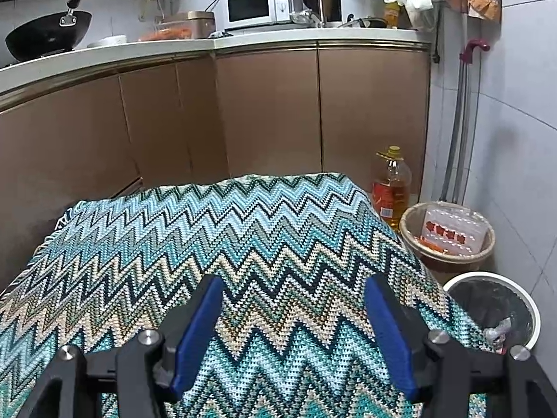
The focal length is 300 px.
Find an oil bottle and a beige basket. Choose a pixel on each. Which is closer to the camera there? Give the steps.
Oil bottle: pixel (393, 177), depth ≈ 108.1 cm
Beige basket: pixel (443, 267), depth ≈ 63.5 cm
Comparison: 63.5 < 108.1
Closer: beige basket
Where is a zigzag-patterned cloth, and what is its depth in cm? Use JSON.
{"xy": [291, 408], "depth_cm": 19.3}
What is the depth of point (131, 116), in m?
0.704
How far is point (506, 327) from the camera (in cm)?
50.2
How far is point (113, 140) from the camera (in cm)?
64.9
